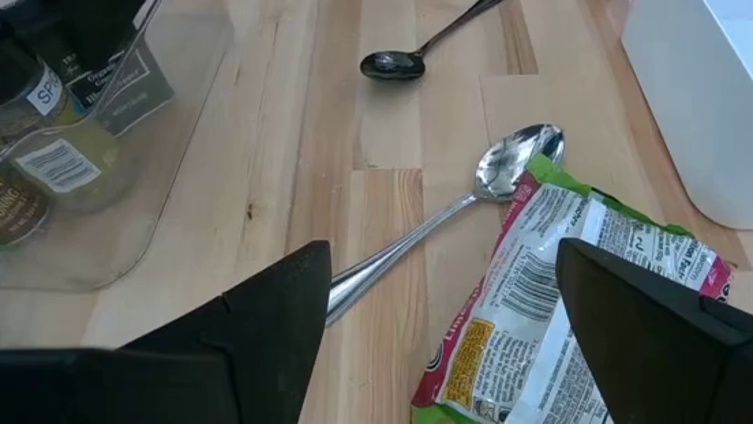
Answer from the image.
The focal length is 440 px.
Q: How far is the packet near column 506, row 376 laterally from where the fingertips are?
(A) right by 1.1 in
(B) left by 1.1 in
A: (A)
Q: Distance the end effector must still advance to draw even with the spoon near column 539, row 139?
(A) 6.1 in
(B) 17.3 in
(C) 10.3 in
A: (A)
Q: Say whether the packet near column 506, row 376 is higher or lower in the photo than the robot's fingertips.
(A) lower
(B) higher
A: (A)
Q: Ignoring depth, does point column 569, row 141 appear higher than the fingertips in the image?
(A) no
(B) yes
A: (B)
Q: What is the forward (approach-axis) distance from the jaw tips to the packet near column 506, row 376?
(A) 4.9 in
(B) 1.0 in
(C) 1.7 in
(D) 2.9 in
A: (C)
